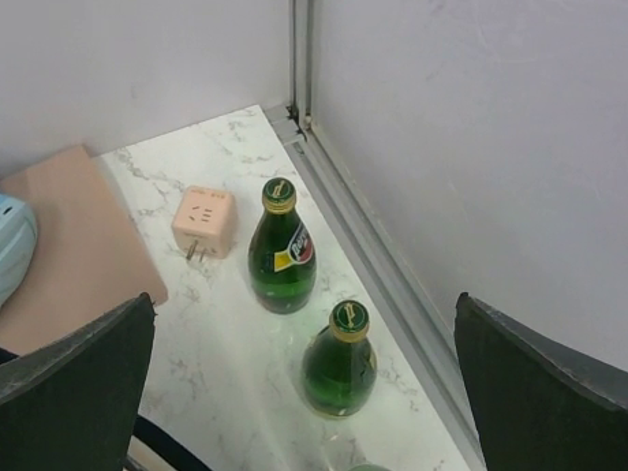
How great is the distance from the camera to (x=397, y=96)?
20.85 inches

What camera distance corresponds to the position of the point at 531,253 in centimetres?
42.7

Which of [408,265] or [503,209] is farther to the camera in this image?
[408,265]

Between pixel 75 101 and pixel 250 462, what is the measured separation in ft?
1.427

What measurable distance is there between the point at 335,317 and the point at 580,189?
0.606 feet

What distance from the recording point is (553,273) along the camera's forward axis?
1.348 ft

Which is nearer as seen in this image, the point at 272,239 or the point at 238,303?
the point at 272,239

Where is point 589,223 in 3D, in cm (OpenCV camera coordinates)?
(18.4, -0.8, 35.7)

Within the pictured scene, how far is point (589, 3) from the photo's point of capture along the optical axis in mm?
295

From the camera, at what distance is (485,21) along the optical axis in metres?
0.376

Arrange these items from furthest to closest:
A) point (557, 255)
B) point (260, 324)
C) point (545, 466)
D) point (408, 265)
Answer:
point (408, 265), point (260, 324), point (557, 255), point (545, 466)

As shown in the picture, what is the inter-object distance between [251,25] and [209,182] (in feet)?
0.639

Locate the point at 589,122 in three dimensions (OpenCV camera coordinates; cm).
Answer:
(16.8, -6.9, 32.6)

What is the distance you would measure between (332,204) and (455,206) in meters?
0.203

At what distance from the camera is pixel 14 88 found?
1.823 feet

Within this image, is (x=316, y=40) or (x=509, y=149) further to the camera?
(x=316, y=40)

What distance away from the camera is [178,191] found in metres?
0.657

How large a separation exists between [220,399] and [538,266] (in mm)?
320

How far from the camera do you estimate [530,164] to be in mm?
388

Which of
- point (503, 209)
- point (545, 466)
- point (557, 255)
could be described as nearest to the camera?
point (545, 466)

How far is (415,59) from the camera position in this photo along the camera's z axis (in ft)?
1.564

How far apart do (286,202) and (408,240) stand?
0.251m

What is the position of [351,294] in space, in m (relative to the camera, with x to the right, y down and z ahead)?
(0.041, 0.065, 0.589)
